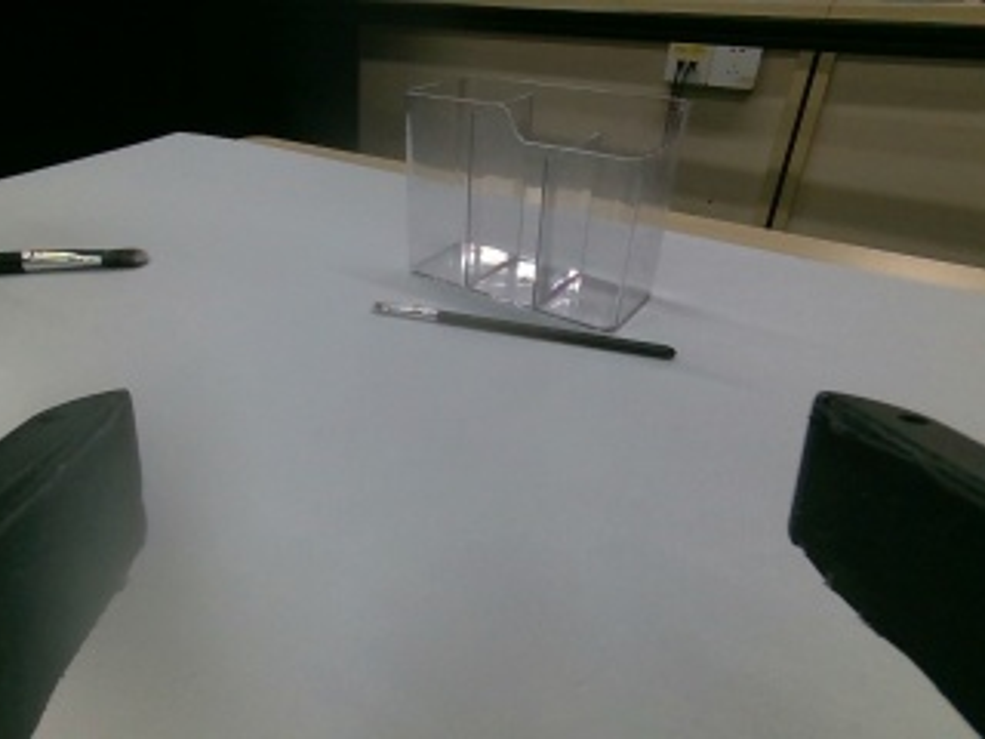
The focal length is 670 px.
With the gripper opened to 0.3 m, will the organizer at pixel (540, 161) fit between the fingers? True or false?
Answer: True.
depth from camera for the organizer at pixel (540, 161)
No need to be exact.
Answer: Maybe 0.30 m.
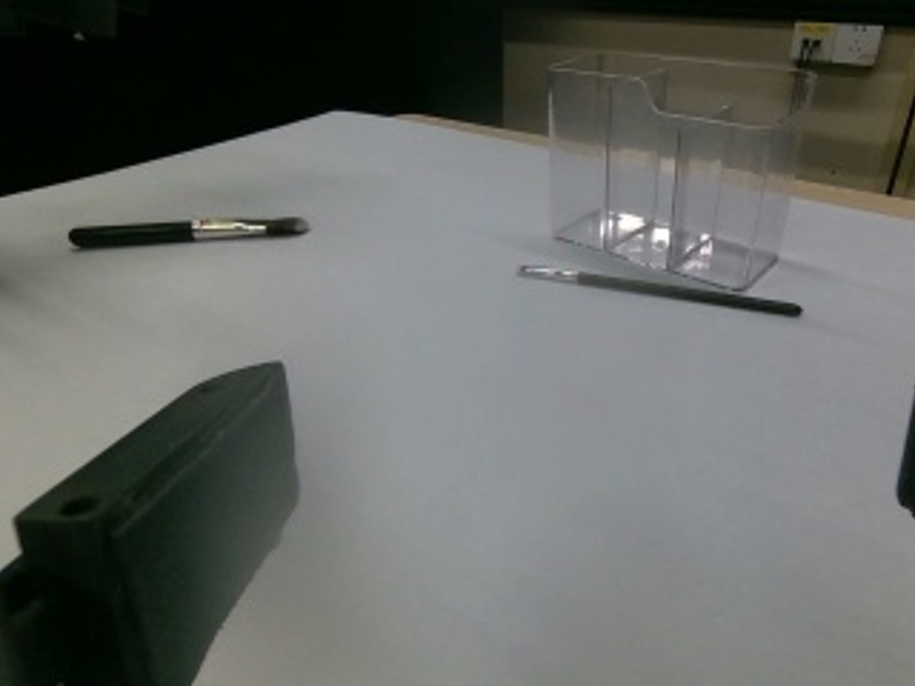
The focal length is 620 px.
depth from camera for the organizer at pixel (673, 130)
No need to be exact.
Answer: Maybe 0.30 m.
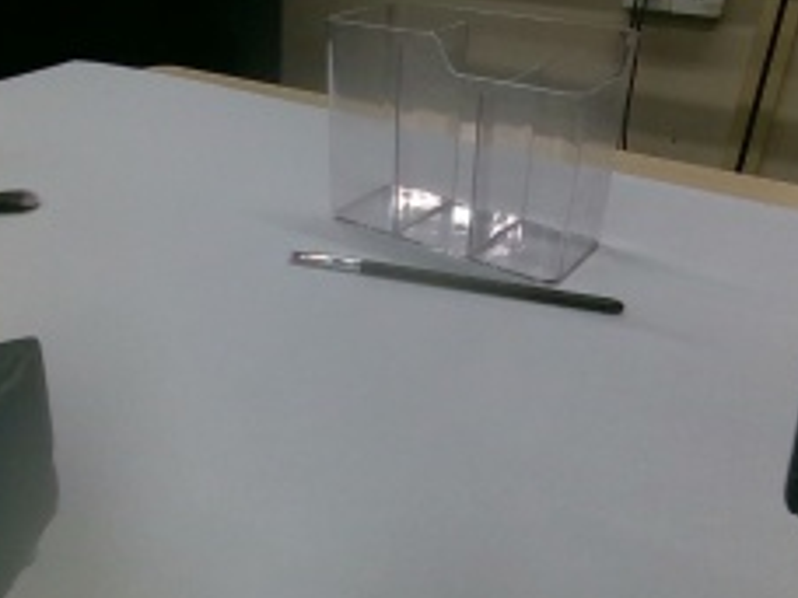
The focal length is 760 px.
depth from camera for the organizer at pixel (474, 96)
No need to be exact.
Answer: Maybe 0.31 m.
